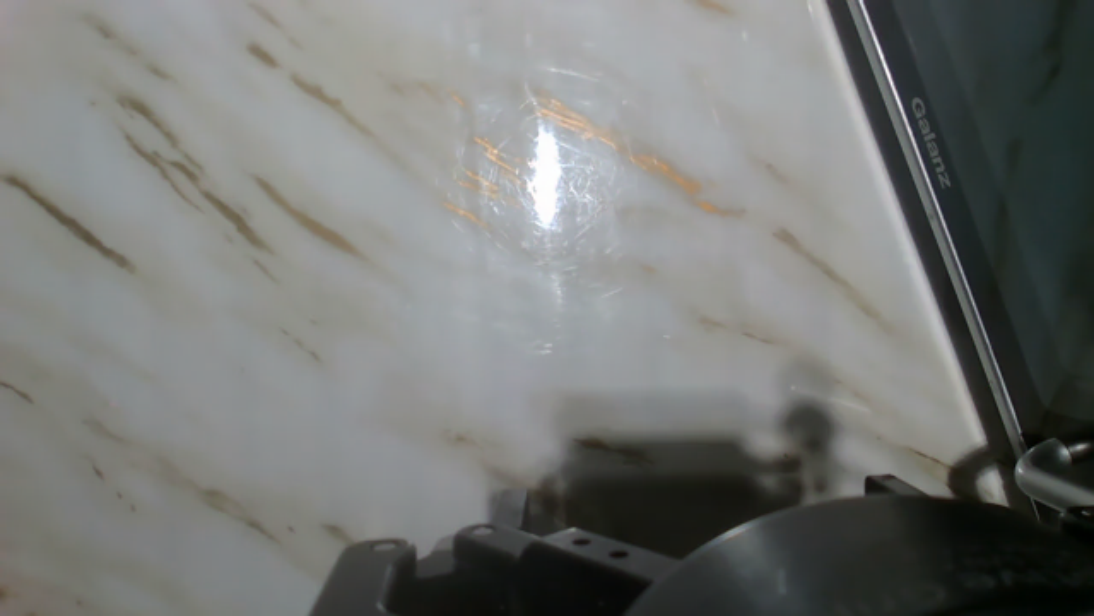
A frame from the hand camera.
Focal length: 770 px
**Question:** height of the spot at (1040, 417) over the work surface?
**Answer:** approx. 0.030 m

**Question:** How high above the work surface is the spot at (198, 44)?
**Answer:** approx. 0.000 m

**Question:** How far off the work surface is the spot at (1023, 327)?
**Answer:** approx. 0.020 m

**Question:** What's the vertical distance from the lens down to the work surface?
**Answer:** approx. 0.428 m

